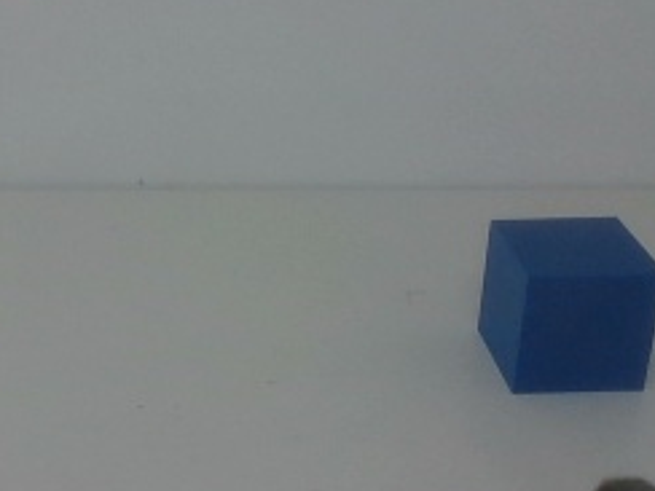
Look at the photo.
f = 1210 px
When the point at (x=108, y=55) and the point at (x=583, y=224) are compared by camera distance, the farther is the point at (x=108, y=55).
Along the camera's viewing axis, the point at (x=226, y=406) is 18.1 inches out.
The point at (x=616, y=52) lies at a distance from the point at (x=108, y=55) of about 10.0 inches.
